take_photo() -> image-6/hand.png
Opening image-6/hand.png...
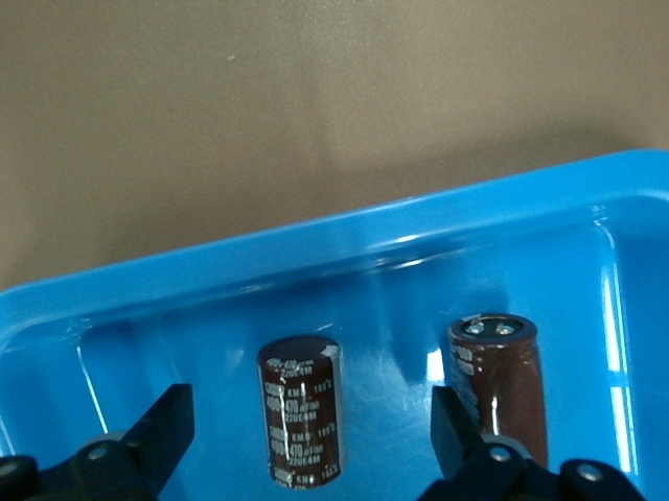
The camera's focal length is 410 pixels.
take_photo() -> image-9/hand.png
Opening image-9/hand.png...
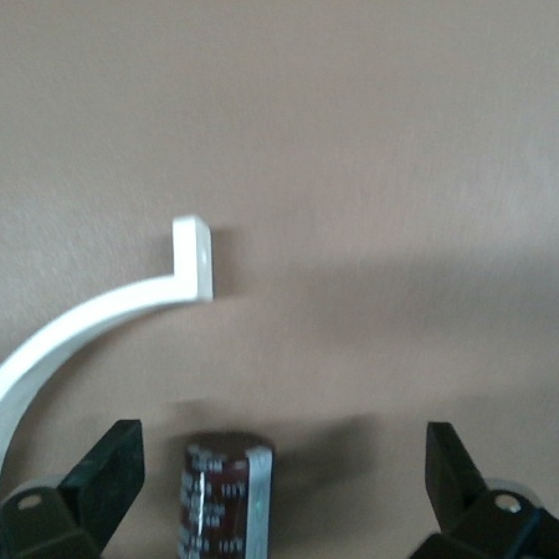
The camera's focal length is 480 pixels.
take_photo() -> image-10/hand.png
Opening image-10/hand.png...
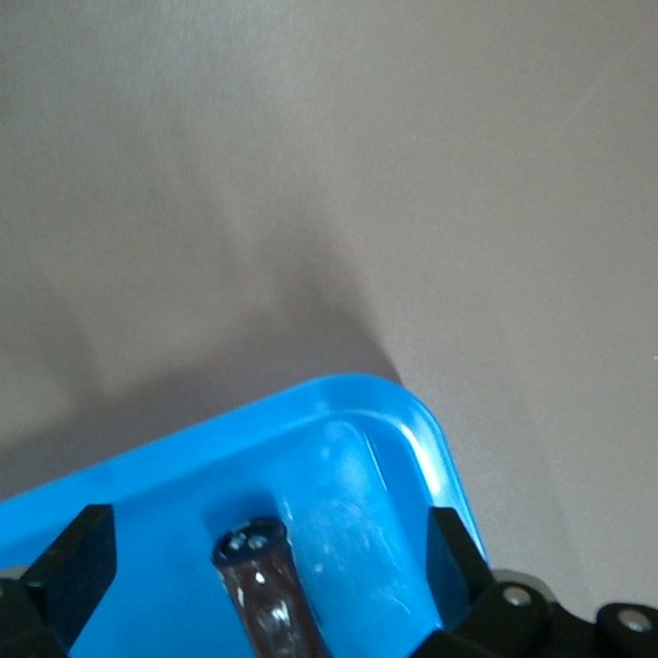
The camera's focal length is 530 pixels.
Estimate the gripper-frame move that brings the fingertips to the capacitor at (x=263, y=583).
left by 0.4 cm / down by 2.8 cm / forward by 2.1 cm
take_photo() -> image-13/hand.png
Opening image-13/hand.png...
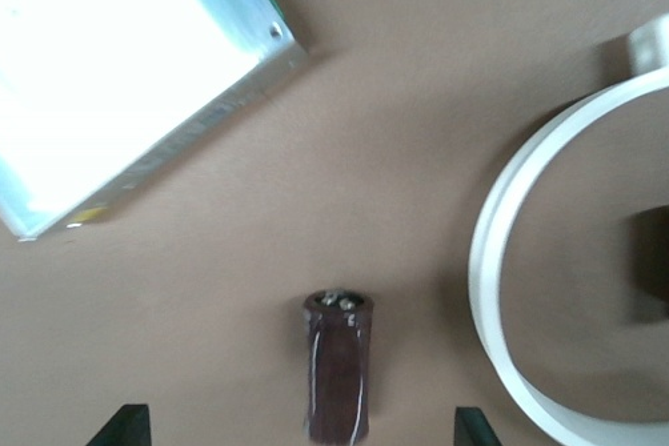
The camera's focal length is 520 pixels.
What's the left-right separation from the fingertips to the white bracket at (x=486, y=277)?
right by 7.0 cm
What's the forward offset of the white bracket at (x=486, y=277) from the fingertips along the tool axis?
4.2 cm
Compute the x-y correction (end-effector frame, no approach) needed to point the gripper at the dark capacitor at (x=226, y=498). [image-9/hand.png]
left by 1.5 cm / down by 0.4 cm
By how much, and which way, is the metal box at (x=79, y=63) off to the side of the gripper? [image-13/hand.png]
left by 8.2 cm
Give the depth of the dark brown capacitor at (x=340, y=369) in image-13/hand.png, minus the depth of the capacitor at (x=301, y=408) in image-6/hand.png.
7.8 cm
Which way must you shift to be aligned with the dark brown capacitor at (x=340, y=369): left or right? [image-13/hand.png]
right
